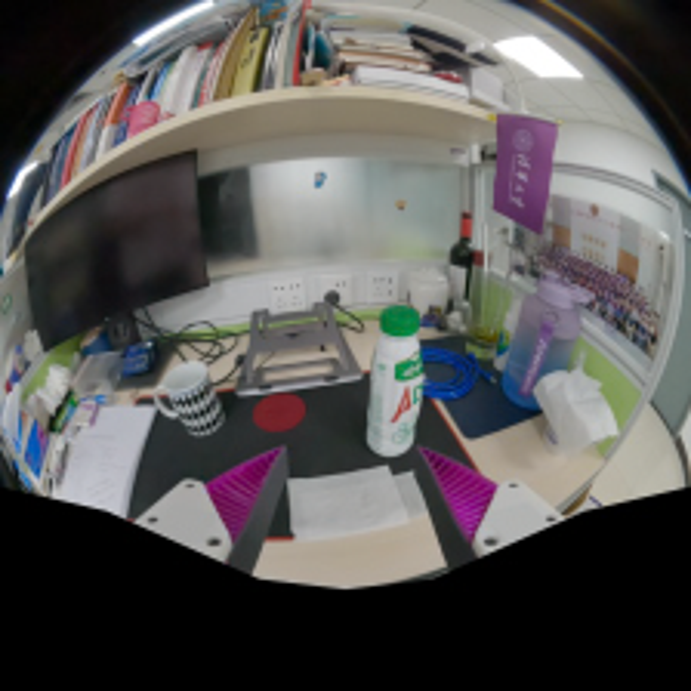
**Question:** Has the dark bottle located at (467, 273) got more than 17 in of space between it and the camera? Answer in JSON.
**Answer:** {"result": true}

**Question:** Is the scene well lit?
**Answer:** Yes, the scene is brightly and fairly evenly lit.

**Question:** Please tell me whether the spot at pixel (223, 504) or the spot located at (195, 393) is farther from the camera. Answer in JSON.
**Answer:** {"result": "spot located at (195, 393)"}

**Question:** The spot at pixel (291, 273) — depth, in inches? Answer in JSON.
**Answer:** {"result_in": 23.7}

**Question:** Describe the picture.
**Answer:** A fisheye view shows a cluttered desk with a monitor, a patterned mug, a metal stand, a green-capped bottle and a purple tumbler beneath a shelf of books, with two gripper fingers in front.

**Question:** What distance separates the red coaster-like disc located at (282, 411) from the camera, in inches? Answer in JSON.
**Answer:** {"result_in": 16.6}

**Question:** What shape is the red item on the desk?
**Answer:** The red item is a flat, round disc.

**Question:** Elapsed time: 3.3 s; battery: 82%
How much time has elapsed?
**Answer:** 3.3 s

